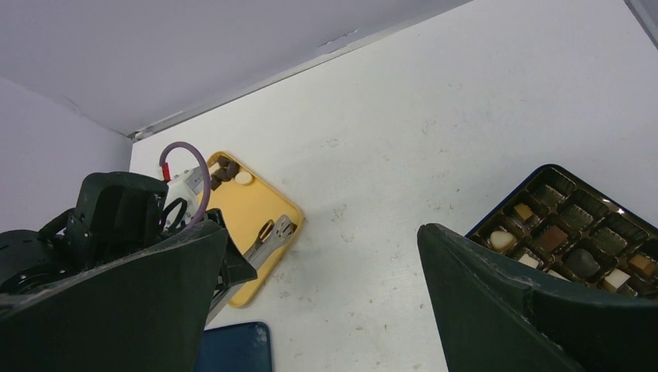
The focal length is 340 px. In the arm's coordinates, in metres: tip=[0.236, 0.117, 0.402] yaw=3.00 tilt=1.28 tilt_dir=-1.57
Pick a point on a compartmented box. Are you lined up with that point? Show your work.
Compartmented box: at (560, 228)
Spot straight below the gripper: (441, 289)
Offset right in the image ≈ 0.161 m
Offset up in the image ≈ 0.069 m
Image right, in the arm's axes = (cos(yaw), sin(yaw)) = (cos(3.00), sin(3.00)) = (-0.990, 0.141)
Image up, in the arm's axes = (-sin(yaw), cos(yaw)) = (-0.141, -0.990)
Move = offset right * image right + offset up * image up = 0.161 * (-0.990, 0.141) + 0.069 * (-0.141, -0.990) = (-0.169, -0.046) m
New position = tip + move = (0.236, 0.117) + (-0.169, -0.046) = (0.067, 0.071) m
Length of the move = sqrt((-0.169)^2 + (-0.046)^2) = 0.175 m
Lined up (within 0.02 m)? 0.175 >= 0.02, so no
